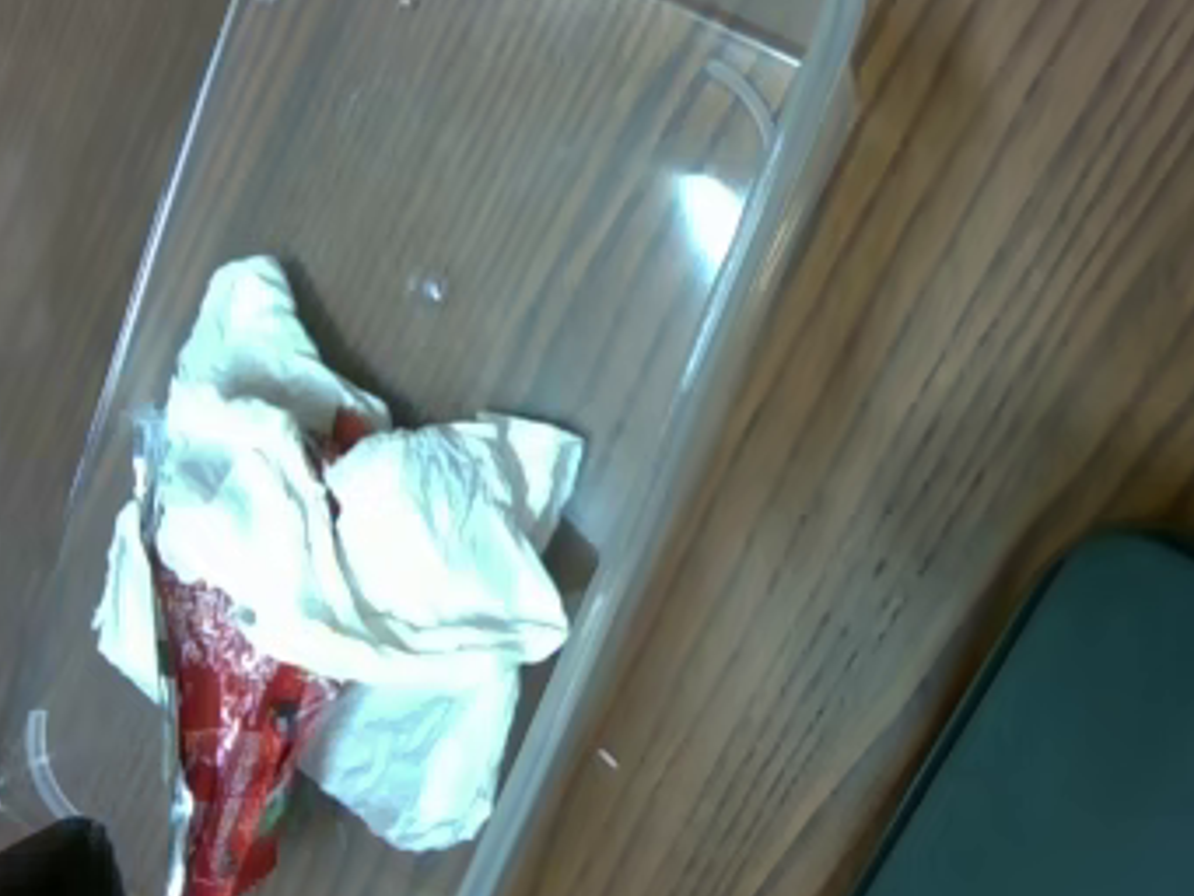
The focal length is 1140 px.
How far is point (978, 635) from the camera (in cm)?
26.1
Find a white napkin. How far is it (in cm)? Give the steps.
Position in the image: (397, 596)
Endpoints: (161, 451), (523, 663)
Span in the image = √((523 − 161)² + (663 − 451)²) = 420 px
Physical span ≈ 9.9 cm
Depth = focal length × physical span / span in the image = 1140 × 9.9 / 420 = 26.9 cm
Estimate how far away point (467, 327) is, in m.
0.286
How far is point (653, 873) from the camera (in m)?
0.292
